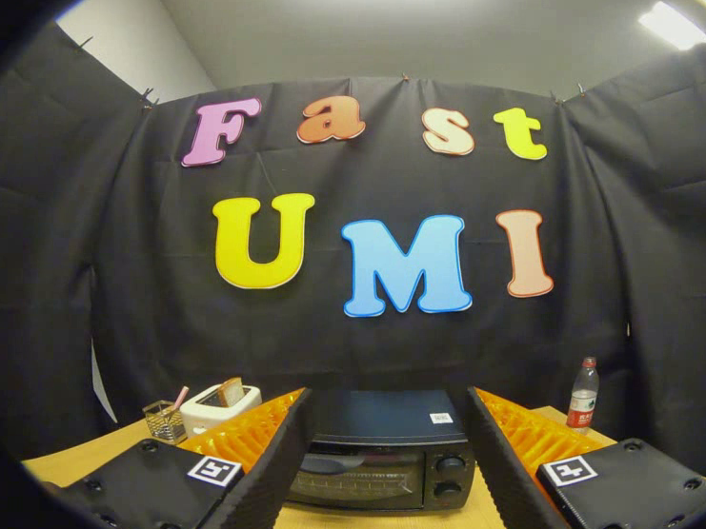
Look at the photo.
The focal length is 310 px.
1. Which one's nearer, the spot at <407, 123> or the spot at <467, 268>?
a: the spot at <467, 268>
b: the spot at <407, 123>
a
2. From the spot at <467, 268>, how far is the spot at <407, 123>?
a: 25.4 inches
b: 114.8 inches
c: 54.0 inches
a
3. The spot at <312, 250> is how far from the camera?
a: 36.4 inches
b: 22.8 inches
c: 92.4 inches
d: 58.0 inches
a
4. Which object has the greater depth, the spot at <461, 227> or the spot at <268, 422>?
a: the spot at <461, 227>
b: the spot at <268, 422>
a
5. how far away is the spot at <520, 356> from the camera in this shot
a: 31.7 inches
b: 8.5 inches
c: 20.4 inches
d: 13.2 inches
a
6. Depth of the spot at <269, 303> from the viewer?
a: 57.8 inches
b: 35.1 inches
b
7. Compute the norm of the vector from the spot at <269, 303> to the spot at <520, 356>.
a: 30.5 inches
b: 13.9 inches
a
